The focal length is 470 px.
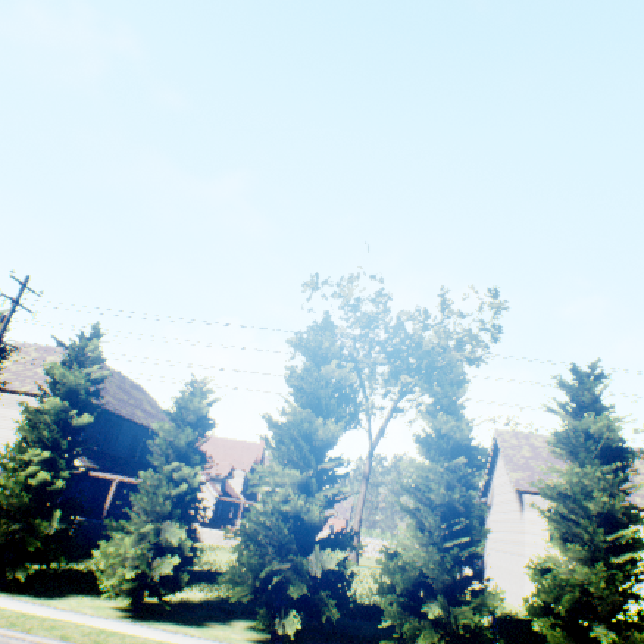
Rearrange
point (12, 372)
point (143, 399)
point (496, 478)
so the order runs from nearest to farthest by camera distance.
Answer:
point (12, 372) → point (496, 478) → point (143, 399)

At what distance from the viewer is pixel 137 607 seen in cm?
1790

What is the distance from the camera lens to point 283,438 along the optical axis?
781 inches

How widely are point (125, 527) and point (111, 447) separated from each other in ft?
46.0

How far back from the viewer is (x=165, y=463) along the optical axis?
1934 centimetres

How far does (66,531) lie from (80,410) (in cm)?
489

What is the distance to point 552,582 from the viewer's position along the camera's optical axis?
16.3 metres

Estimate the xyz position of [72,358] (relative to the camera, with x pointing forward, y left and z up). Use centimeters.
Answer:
(2089, 1082, -162)

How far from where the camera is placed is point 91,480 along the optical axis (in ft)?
97.7

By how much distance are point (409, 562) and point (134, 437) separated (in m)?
23.8

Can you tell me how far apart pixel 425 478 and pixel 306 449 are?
470 centimetres

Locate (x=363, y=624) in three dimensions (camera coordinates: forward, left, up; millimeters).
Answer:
(20292, -1830, -13008)

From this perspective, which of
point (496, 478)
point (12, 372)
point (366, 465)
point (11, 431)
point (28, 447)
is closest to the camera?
point (28, 447)

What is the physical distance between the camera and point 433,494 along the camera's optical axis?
17.1 m

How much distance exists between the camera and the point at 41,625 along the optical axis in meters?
14.5

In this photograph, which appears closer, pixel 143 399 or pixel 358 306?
pixel 358 306

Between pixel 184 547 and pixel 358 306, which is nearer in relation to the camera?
pixel 184 547

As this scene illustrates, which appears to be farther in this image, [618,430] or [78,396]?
[78,396]

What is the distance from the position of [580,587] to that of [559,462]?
14.8 metres

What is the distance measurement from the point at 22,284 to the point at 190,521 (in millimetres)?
12467

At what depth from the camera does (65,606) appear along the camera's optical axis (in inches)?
683

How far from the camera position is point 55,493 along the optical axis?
1953cm

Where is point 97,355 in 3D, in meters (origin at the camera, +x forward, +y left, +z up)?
(22.08, 10.30, -1.58)
